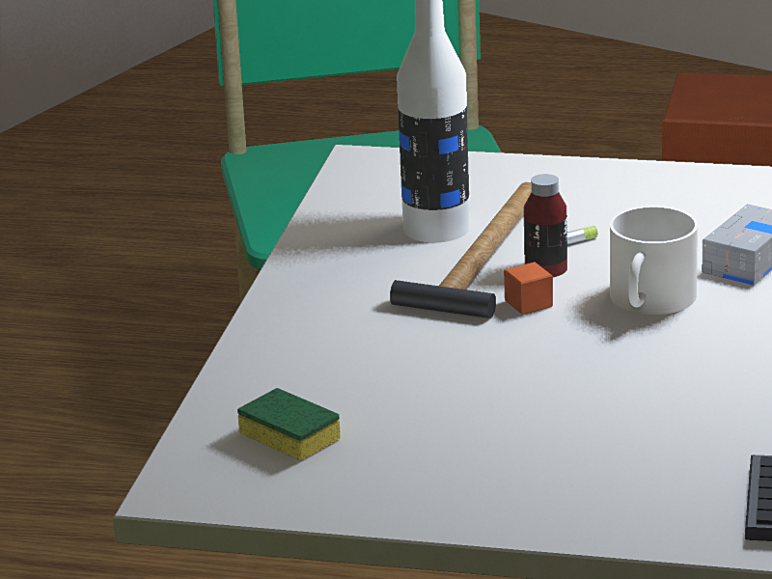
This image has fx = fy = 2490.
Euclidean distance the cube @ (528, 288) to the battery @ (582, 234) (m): 0.2
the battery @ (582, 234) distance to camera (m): 2.8
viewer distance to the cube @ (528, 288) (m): 2.6
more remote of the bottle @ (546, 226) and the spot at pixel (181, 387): spot at pixel (181, 387)
